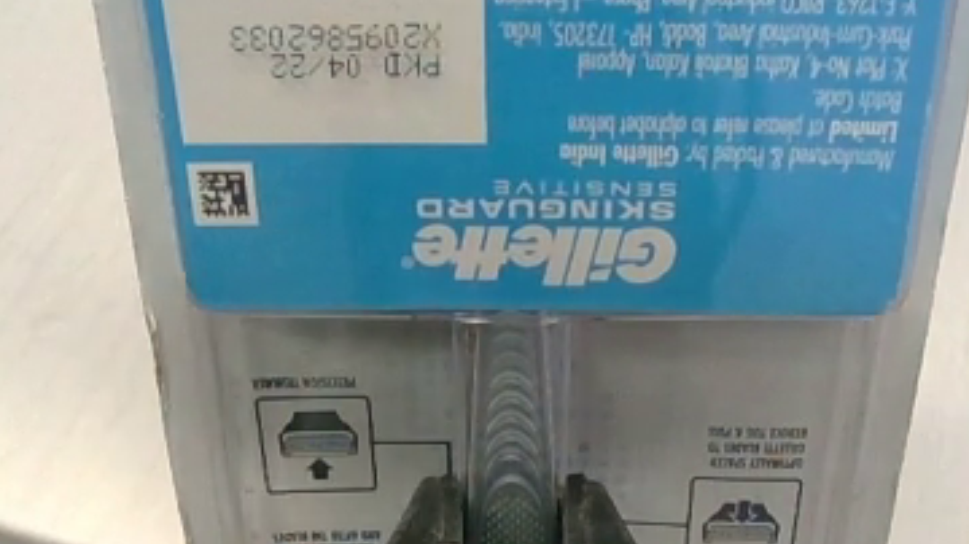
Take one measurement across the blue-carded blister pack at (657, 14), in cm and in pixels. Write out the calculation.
True size ≈ 8.8 cm
Opposite edges: (146, 14), (948, 14)
Size in the image = 948 − 146 = 802 px
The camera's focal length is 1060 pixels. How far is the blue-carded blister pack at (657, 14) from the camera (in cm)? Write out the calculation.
Distance = focal length × true size / size in the image = 1060 × 8.8 / 802 = 11.6 cm
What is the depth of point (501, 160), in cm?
12.4
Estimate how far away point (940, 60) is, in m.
0.12
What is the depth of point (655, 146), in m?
0.12
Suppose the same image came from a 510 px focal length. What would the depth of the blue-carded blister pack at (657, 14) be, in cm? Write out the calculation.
Distance = focal length × true size / size in the image = 510 × 8.8 / 802 = 5.6 cm
